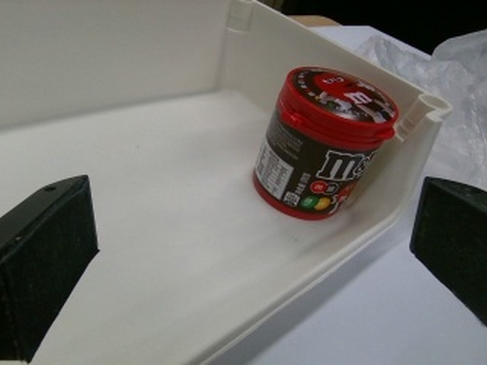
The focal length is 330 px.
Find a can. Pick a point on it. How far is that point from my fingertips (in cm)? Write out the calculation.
Where the fingertips would meet: at (247, 204), depth ≈ 11.4 cm
Can: at (334, 117), depth ≈ 16.2 cm
Forward = object depth - fingertip depth = 16.2 - 11.4 = 4.8 cm
Right of the fingertips ≈ 4.7 cm
Down from the fingertips ≈ -3.9 cm
Distance = √(forward² + right² + down²) = √(4.8² + 4.7² + (-3.9)²) = 7.8 cm
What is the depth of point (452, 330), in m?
0.173
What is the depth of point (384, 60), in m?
0.335
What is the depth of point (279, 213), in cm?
21.1
